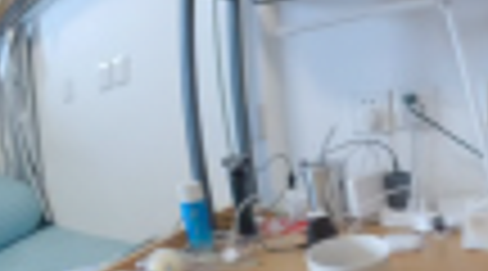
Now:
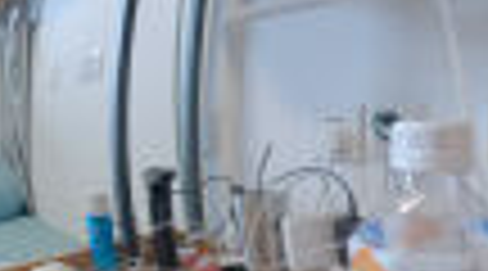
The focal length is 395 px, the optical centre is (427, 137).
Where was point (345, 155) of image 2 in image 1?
[379, 128]
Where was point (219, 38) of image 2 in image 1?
[256, 43]
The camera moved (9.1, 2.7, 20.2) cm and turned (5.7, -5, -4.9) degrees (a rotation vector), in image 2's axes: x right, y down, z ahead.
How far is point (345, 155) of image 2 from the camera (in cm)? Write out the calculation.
In image 1: (379, 128)
Lens distortion: small
Corrected for the turn = (379, 128) rotated by (-5.7, 5, 4.9) degrees = (413, 165)
Shift in x = 413 - 345 = 68 px
Pixels from centre = 413 - 427 = -14 px
Depth = (focal length * move right - pixels from centre * move ahead) / shift = (395 * 9.1 - (-14) * 20.2) / 68 = (3594.5 - (-282.8)) / 68 = 3877.3 / 68 = 57.0 cm
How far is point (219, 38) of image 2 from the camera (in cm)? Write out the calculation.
In image 1: (256, 43)
Lens distortion: too large to triangulate
Depth: about 62.2 cm
